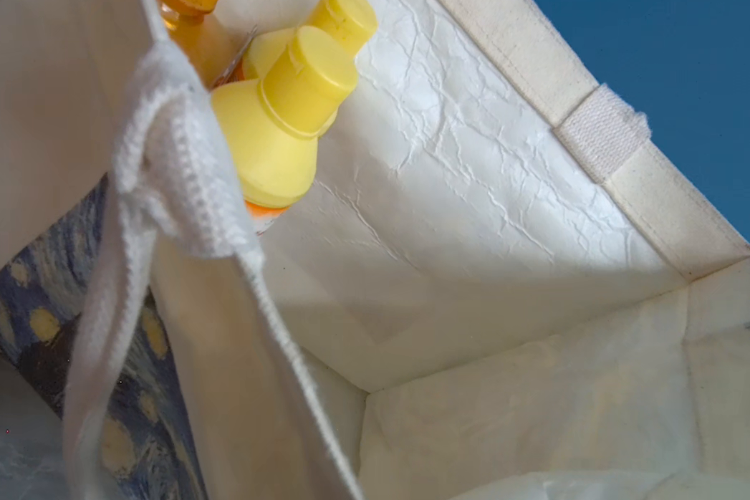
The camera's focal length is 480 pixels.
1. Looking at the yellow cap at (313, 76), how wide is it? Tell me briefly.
The yellow cap at (313, 76) is approximately 2.7 cm in width.
